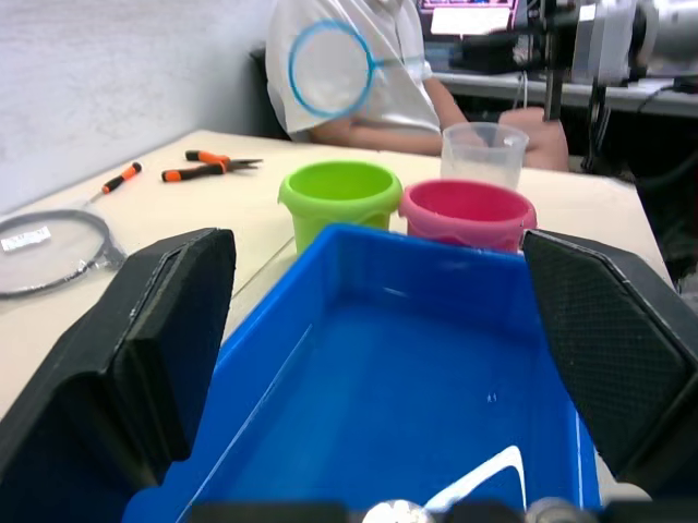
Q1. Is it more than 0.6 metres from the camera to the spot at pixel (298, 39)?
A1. yep

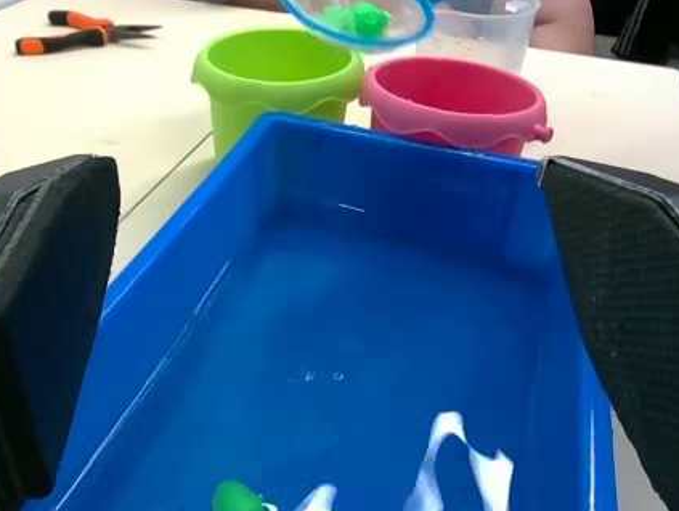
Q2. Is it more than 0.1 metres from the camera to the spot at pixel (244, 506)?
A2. yep

